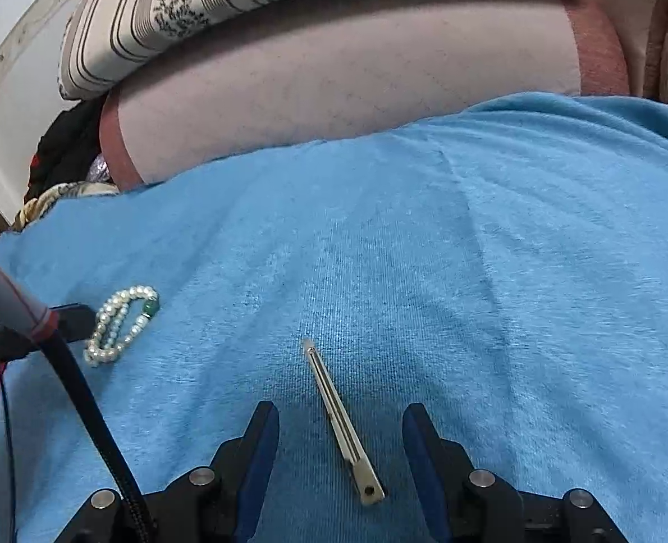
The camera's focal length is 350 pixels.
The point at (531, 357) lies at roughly 0.126 metres from the camera.
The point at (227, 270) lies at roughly 0.224 metres from the camera.
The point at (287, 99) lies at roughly 0.376 metres from the camera.
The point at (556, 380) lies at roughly 0.115 metres from the camera.
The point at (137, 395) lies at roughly 0.165 metres from the camera.
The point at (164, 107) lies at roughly 0.396 metres from the camera.
